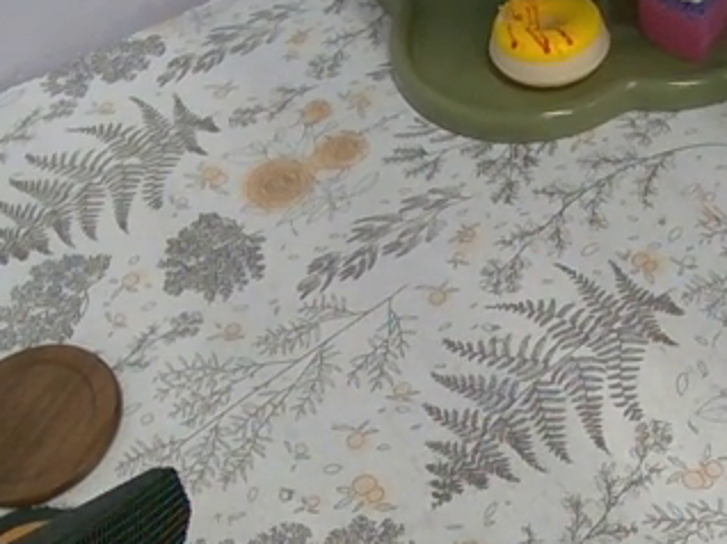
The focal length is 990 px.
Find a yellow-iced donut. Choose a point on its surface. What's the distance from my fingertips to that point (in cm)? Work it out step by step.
Where the fingertips would meet: at (480, 480), depth ≈ 14.9 cm
Yellow-iced donut: at (552, 35), depth ≈ 55.8 cm
Ahead = object depth - fingertip depth = 55.8 - 14.9 = 40.9 cm
Right of the fingertips ≈ 3.5 cm
Down from the fingertips ≈ -20.1 cm
Distance = √(ahead² + right² + down²) = √(40.9² + 3.5² + (-20.1)²) = 45.7 cm
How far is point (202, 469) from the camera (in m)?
0.47
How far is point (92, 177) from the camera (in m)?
0.58
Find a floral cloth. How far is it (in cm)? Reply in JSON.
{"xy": [485, 355], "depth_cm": 48.7}
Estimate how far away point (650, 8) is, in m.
0.57
